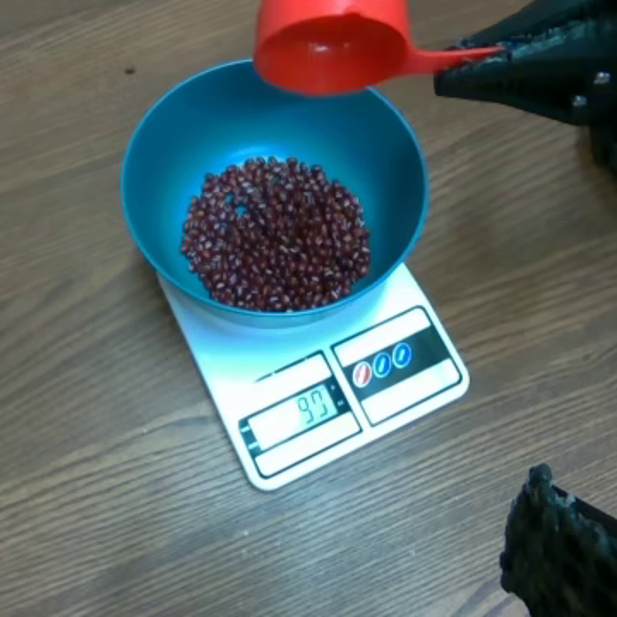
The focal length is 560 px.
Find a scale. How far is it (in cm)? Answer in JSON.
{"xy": [321, 384], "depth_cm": 34.3}
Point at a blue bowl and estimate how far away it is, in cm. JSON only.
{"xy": [225, 119], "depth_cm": 35.5}
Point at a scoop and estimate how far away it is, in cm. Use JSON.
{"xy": [331, 43], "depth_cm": 23.0}
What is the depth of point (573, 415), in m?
0.354
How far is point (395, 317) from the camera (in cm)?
35.6
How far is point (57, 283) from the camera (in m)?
0.391
